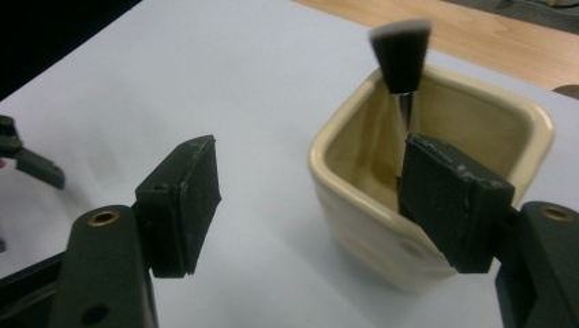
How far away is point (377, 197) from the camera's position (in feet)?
0.747

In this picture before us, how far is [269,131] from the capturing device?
0.285 m

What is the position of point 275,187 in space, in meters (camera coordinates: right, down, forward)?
(-0.011, 0.020, 0.253)

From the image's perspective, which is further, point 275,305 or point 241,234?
point 241,234

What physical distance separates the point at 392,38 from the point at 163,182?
0.117 metres

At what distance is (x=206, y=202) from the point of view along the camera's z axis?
0.306 ft

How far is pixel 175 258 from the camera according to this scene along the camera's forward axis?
2.99 inches

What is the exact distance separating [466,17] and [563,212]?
35.1cm

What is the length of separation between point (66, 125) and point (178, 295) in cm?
27.3

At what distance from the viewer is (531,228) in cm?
6.4

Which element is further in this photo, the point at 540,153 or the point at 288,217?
the point at 288,217

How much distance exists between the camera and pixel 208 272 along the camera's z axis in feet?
0.751

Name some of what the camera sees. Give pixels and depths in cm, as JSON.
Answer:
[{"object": "brush", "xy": [402, 56], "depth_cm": 13.9}, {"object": "cream cup", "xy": [373, 228], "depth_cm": 12.8}]

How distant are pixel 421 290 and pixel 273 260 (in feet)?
0.336

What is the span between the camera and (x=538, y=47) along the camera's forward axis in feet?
0.966

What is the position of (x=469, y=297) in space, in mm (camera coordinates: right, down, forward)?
(114, 83, 185)

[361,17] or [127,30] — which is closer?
[361,17]

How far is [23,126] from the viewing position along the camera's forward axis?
0.375 meters
